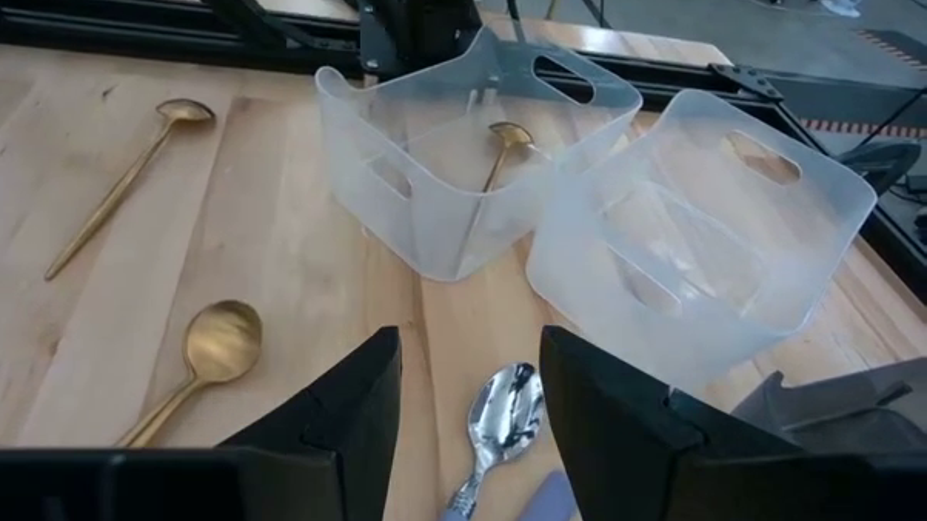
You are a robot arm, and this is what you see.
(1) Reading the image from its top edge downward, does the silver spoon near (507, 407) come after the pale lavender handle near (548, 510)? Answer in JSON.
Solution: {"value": "no"}
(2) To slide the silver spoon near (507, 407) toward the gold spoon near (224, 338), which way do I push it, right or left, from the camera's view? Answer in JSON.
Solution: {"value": "left"}
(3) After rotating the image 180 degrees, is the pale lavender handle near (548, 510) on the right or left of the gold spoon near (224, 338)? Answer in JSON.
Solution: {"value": "left"}
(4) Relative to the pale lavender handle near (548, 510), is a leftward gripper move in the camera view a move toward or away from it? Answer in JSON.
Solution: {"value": "away from"}
